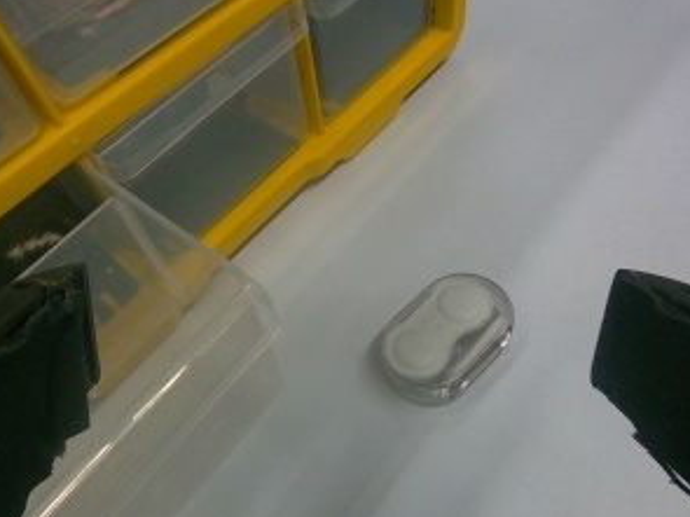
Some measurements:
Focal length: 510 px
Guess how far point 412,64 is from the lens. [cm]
About 32.5 centimeters from the camera.
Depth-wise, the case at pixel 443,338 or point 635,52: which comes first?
The case at pixel 443,338, by the look of it.
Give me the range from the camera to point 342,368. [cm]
Roughly 23.7 centimeters from the viewpoint.
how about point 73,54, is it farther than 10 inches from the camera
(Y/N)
N
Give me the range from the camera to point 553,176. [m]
0.293 meters from the camera.
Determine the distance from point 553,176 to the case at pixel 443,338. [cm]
Roughly 12.9 centimeters in a straight line.
